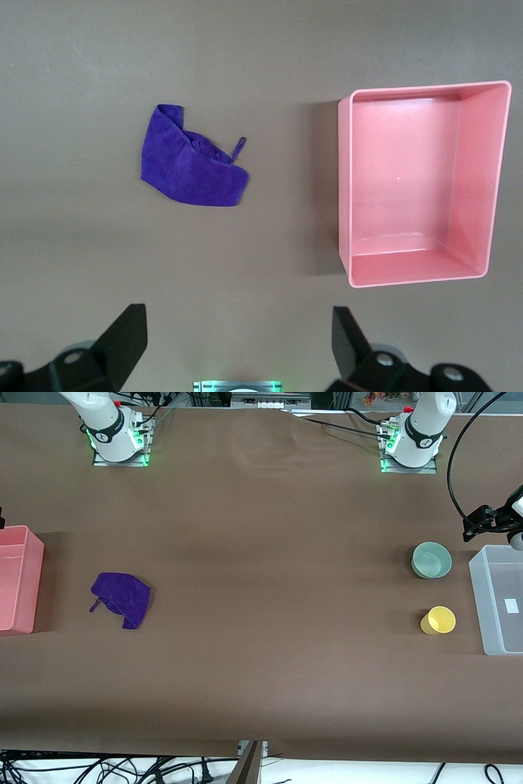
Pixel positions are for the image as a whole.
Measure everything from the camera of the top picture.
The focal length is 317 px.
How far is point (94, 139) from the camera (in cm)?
55.3
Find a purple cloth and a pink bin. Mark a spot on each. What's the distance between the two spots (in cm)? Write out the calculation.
Purple cloth: at (192, 167), depth ≈ 54.3 cm
Pink bin: at (345, 180), depth ≈ 52.9 cm
Gap across the image ≈ 26.0 cm
Depth gap = 54.3 - 52.9 = 1.4 cm
Straight-line distance = sqrt(gap across the image^2 + depth gap^2) = sqrt(26.0^2 + 1.4^2) = 26.0 cm
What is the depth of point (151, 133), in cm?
54.8
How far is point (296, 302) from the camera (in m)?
0.651
